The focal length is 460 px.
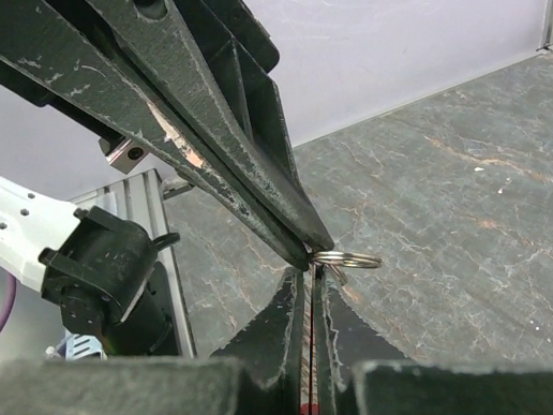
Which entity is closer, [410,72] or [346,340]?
[346,340]

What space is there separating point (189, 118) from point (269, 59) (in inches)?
2.56

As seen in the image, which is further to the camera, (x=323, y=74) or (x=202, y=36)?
(x=323, y=74)

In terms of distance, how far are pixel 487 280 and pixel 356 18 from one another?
435 millimetres

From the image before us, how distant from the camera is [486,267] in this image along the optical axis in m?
0.44

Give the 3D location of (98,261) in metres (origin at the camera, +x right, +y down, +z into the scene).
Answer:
(-0.139, 0.042, 0.375)

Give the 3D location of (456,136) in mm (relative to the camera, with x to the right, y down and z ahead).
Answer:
(242, -95, 609)

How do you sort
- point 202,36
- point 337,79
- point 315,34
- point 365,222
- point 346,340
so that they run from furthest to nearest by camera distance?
point 337,79
point 315,34
point 365,222
point 202,36
point 346,340

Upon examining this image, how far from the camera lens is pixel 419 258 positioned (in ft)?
1.55

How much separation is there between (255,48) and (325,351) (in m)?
0.13

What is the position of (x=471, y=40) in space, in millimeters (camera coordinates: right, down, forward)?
(325, -278, 753)

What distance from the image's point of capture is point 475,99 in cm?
66.4

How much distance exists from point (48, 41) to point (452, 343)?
1.246ft

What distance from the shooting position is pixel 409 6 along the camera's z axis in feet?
2.26

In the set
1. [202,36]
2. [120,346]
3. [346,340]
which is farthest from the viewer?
[120,346]

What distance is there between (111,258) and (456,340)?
0.983 ft

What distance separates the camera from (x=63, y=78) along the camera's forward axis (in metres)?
0.12

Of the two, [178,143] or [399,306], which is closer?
[178,143]

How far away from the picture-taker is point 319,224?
136 mm

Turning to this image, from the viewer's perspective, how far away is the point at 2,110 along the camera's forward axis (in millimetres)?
622

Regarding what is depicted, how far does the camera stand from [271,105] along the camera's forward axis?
17.2 cm

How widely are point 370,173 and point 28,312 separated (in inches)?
17.38

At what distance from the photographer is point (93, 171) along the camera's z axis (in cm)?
70.4
